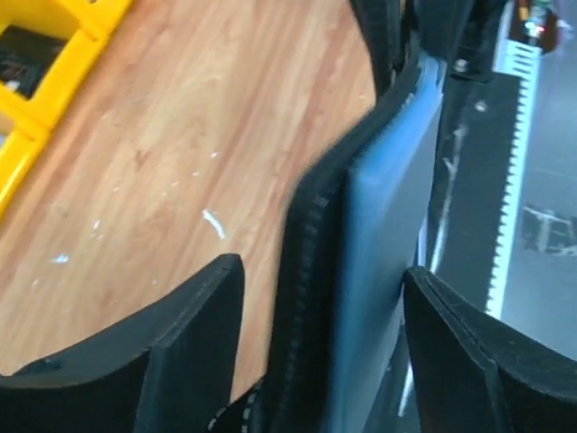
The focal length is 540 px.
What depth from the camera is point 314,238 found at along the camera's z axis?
0.087m

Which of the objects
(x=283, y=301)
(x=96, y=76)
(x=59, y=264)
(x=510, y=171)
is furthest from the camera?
(x=96, y=76)

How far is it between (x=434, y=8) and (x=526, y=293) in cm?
40.3

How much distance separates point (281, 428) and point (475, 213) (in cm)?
44.2

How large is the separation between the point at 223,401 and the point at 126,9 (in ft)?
1.820

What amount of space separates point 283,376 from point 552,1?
659 millimetres

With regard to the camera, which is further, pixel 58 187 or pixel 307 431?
pixel 58 187

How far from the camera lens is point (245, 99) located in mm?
547

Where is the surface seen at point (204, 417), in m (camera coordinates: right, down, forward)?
(-0.018, 0.044, 0.118)

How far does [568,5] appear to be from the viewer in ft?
1.967

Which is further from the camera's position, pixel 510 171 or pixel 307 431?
pixel 510 171

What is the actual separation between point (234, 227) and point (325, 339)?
15.74 inches

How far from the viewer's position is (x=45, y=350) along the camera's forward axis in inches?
17.79

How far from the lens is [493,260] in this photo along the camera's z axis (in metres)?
0.479

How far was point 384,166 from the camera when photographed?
0.314ft

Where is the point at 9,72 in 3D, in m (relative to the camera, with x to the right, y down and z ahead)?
(-0.276, -0.143, 0.539)

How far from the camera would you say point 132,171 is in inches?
20.26

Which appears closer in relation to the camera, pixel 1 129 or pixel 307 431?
pixel 307 431

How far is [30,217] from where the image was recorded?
0.497m

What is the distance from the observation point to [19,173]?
480mm

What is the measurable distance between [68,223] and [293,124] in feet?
0.756

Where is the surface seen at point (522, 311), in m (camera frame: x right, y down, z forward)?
(0.207, 0.084, 0.461)

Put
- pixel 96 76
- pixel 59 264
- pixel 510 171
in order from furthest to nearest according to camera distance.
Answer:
pixel 96 76 > pixel 510 171 > pixel 59 264
